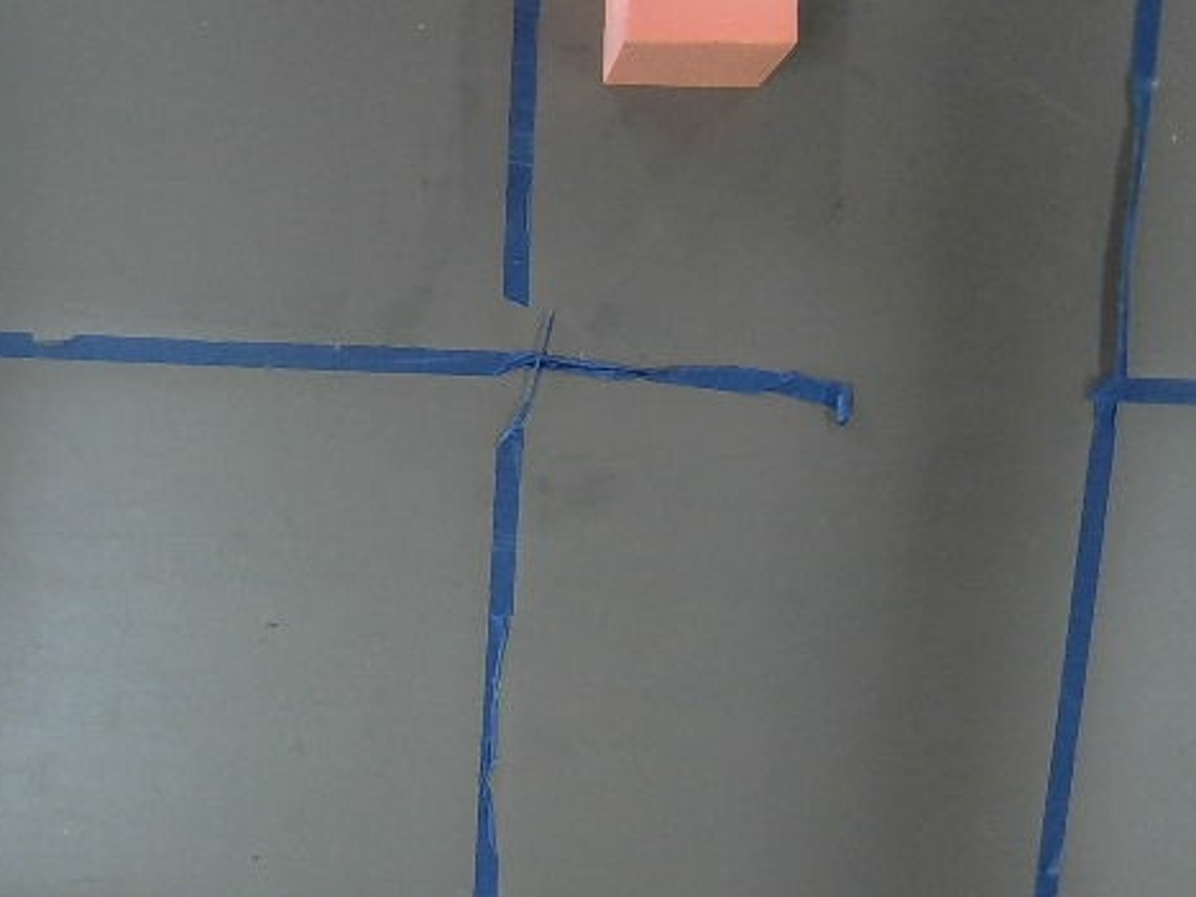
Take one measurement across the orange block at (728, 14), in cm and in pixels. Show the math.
Physical span ~ 6.7 cm
Opposite edges: (604, 14), (798, 14)
Span in pixels = 798 - 604 = 194 px
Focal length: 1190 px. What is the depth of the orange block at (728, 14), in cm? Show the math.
Distance from the camera = focal length * physical span / span in pixels = 1190 * 6.7 / 194 = 41.1 cm
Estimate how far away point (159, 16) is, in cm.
44.9
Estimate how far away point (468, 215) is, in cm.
46.0
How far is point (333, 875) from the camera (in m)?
0.501
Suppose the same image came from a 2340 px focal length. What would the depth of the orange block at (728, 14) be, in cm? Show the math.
Distance from the camera = focal length * physical span / span in pixels = 2340 * 6.7 / 194 = 80.8 cm
